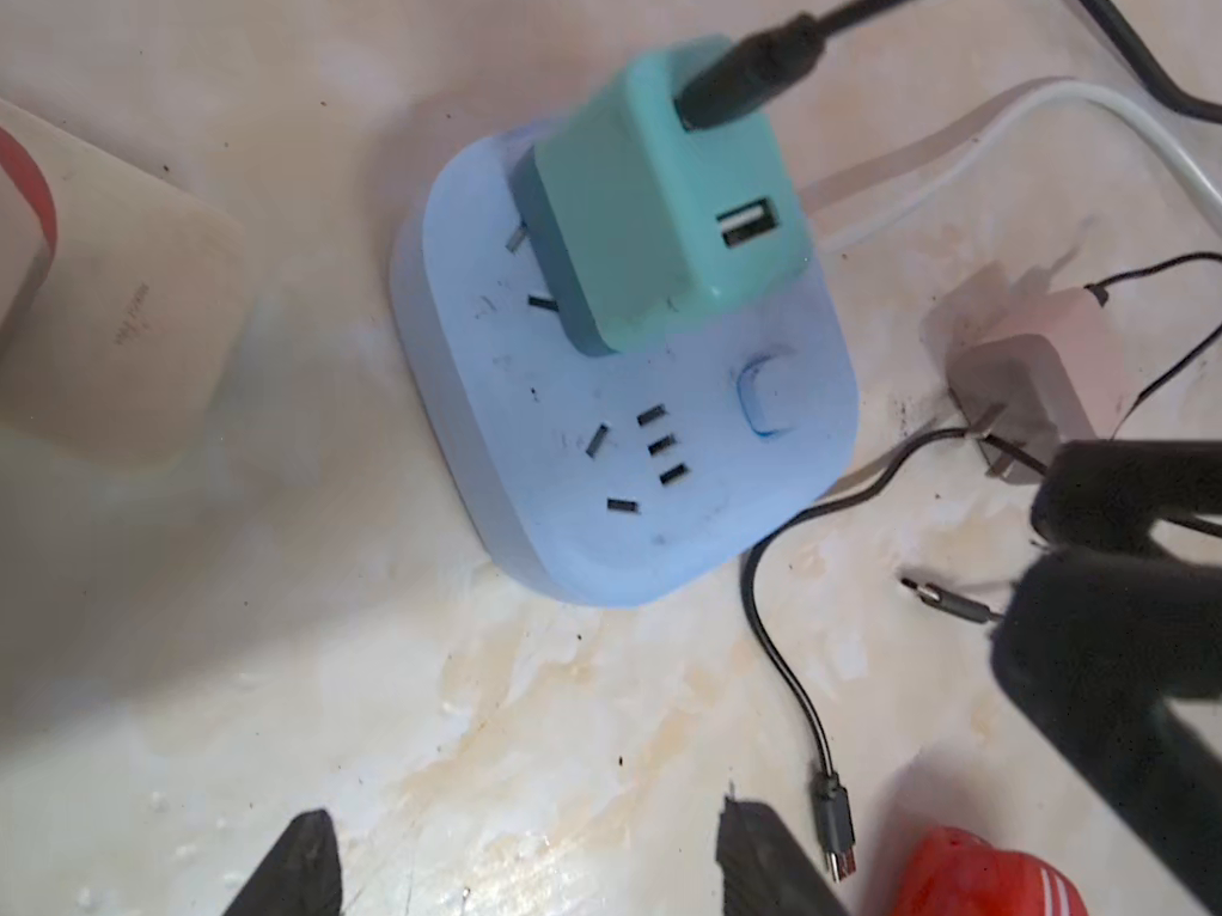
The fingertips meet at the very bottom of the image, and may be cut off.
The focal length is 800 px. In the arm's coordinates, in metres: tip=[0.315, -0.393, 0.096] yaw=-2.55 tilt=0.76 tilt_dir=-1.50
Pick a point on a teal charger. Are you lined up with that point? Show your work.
Teal charger: at (665, 205)
Going straight down, the gripper lands at: (356, 739)
Offset right in the image ≈ 0.026 m
Offset up in the image ≈ 0.084 m
Image right, in the arm's axes = (cos(yaw), sin(yaw)) = (cos(-2.55), sin(-2.55)) = (-0.830, -0.558)
Image up, in the arm's axes = (-sin(yaw), cos(yaw)) = (0.558, -0.830)
Move = offset right × image right + offset up × image up = 0.026 × (-0.830, -0.558) + 0.084 × (0.558, -0.830) = (0.025, -0.084) m
Target = tip + move = (0.315, -0.393) + (0.025, -0.084) = (0.340, -0.477) m
Distance to move = √(0.025² + (-0.084)²) = 0.088 m
Lined up (within 0.02 m)? 0.088 ≥ 0.02, so no
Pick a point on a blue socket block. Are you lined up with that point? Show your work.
Blue socket block: at (604, 500)
Going straight down, the gripper lands at: (356, 739)
Offset right in the image ≈ 0.041 m
Offset up in the image ≈ 0.046 m
Image right, in the arm's axes = (cos(yaw), sin(yaw)) = (cos(-2.55), sin(-2.55)) = (-0.830, -0.558)
Image up, in the arm's axes = (-sin(yaw), cos(yaw)) = (0.558, -0.830)
Move = offset right × image right + offset up × image up = 0.041 × (-0.830, -0.558) + 0.046 × (0.558, -0.830) = (-0.008, -0.061) m
Target = tip + move = (0.315, -0.393) + (-0.008, -0.061) = (0.307, -0.454) m
Distance to move = √((-0.008)² + (-0.061)²) = 0.062 m
Lined up (within 0.02 m)? 0.062 ≥ 0.02, so no
